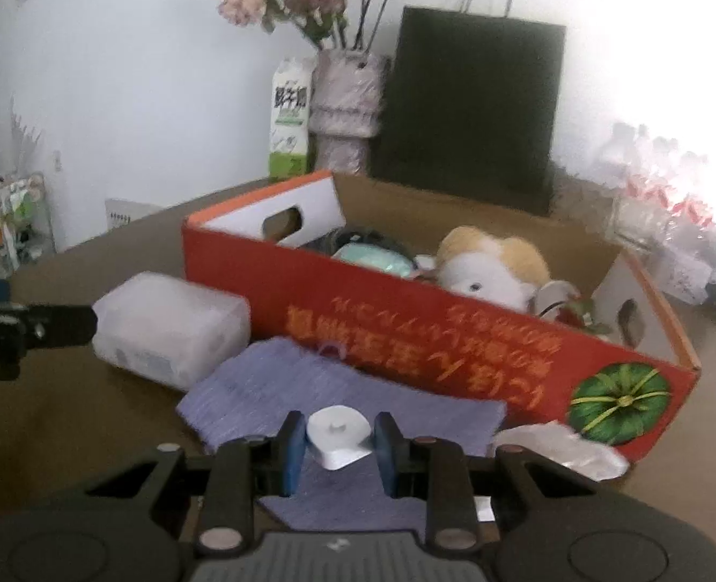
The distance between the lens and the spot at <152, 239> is 16.3 inches.
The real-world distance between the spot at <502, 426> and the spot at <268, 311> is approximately 6.2 inches.
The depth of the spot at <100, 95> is 38.4 inches.
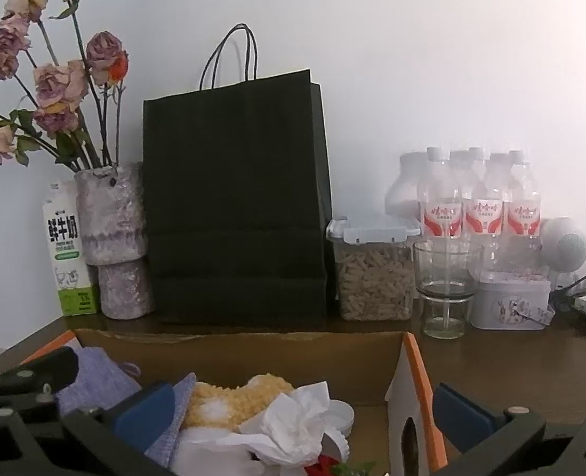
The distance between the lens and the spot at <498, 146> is 20.9 inches.
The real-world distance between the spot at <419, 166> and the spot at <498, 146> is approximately 5.2 inches.
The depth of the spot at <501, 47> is 19.6 inches.
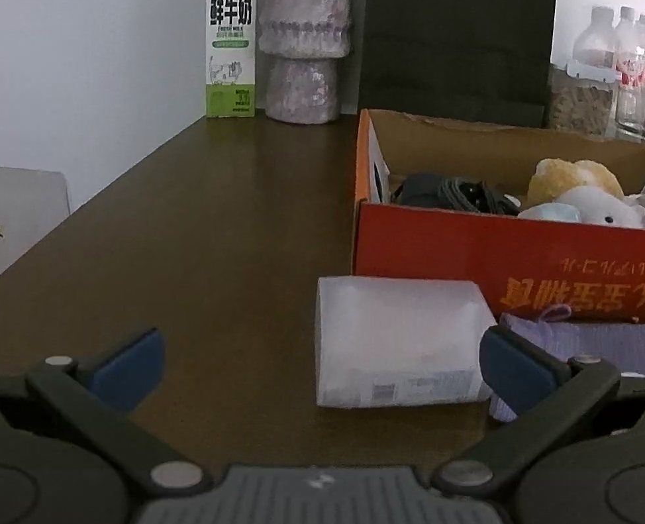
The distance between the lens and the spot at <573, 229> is 9.7 inches.
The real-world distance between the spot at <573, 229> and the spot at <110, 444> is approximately 9.8 inches.
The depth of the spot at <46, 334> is 10.2 inches.
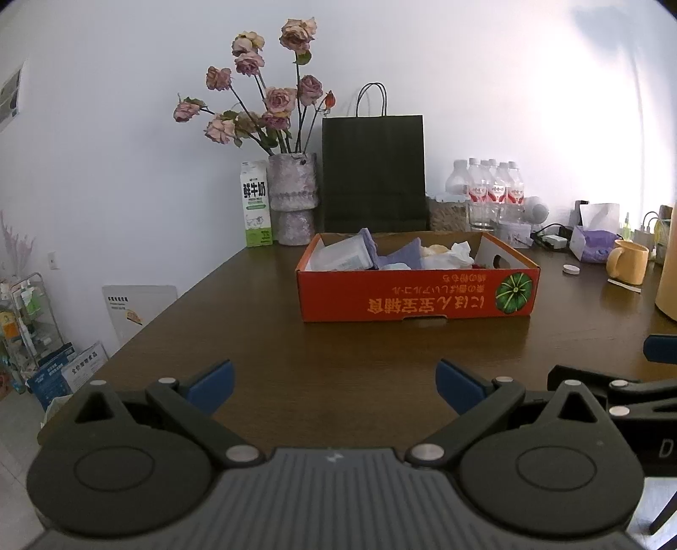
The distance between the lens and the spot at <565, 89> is 25.8 inches.
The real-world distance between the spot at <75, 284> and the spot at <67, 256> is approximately 5.4 inches.
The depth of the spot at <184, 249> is 38.8 inches.
